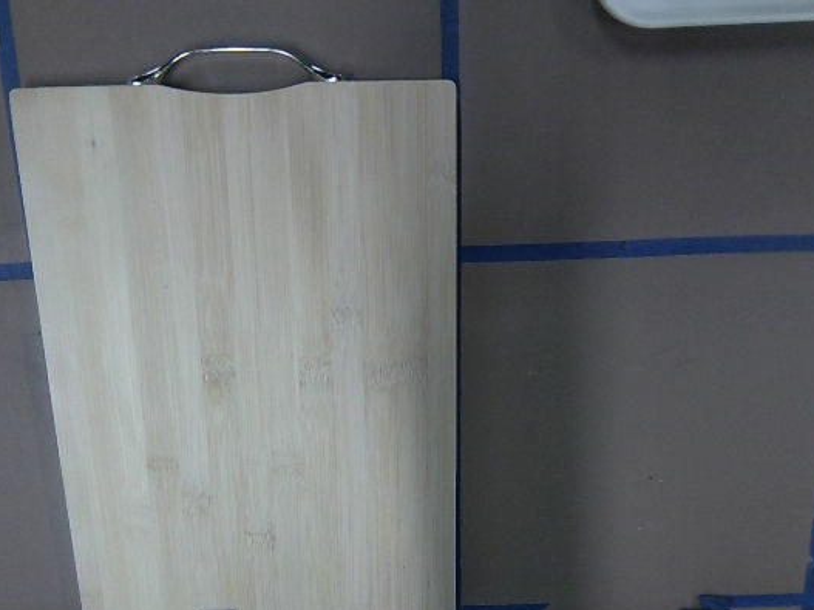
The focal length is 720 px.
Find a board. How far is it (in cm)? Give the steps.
Location: (246, 340)
Opposite edges: (47, 367), (456, 322)
Span in pixels = sqrt((456 - 47)^2 + (367 - 322)^2) = 411 px
True span ≈ 24.3 cm
Depth = focal length * true span / span in pixels = 720 * 24.3 / 411 = 42.6 cm
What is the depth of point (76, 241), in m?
0.404
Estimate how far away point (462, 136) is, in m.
0.402
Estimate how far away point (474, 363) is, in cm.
43.5
